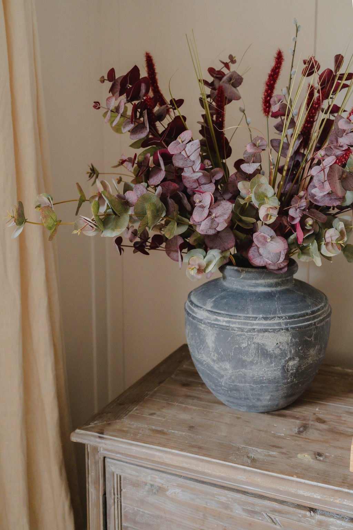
How far does the vase neck lie from the point of view of this shot? (Unit: millimetres)
=> 1193 millimeters
For this image, determine the depth of the spot at pixel (181, 69). (Unit: millimetres)
=> 1621 millimeters
How far from the camera would you say the vase rim is? (Unit: millimetres)
=> 1192 millimeters
Looking at this photo, what's the depth of the gray stone vase? (Unit: millimetres)
=> 1136 millimeters
Could you work out the distance between the spot at pixel (14, 47) and the gray stone vase at (257, 336)? (Unit: millimetres)
=> 737 millimeters
So how far away from us is the spot at pixel (97, 424) in this picture? (Unit: millimetres)
=> 1222 millimeters
Report the depth value at the dried red foxtail spike at (272, 82). (Unit: millimetres)
=> 1109 millimeters
How far off is the pussy willow stem at (292, 66) from whoever took this picture? (Unit: millimetres)
=> 1157 millimeters
